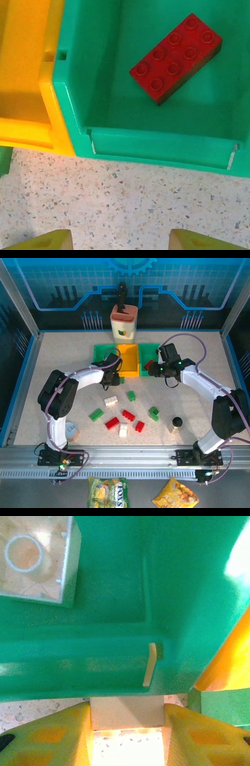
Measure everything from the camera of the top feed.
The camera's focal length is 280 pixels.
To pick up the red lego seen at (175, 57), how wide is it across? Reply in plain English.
34 mm wide.
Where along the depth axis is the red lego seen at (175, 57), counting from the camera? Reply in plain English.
200 mm, roughly.
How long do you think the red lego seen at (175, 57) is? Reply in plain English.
I'd say 64 mm.
